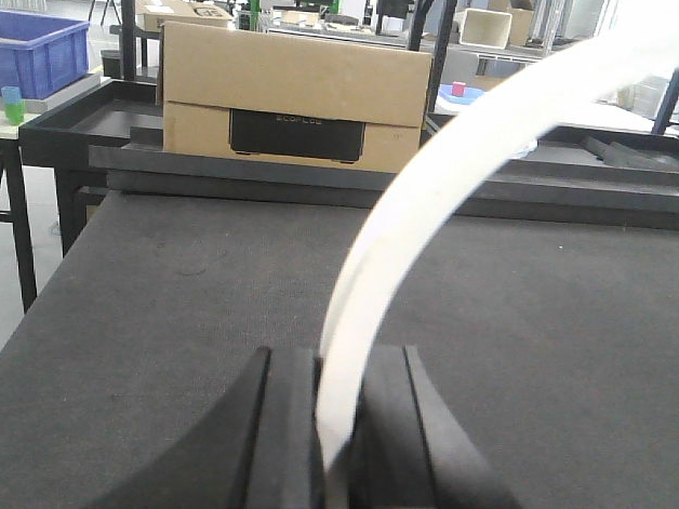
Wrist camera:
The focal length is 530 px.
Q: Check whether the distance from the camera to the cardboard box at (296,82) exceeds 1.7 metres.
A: no
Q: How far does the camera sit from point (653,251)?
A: 1.001 metres
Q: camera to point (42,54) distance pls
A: 1.366 metres
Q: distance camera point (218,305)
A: 0.668 metres
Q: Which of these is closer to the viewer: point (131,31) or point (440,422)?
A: point (440,422)
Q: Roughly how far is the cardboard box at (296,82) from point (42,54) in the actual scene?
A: 0.875 metres
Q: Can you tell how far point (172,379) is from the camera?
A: 0.546 metres
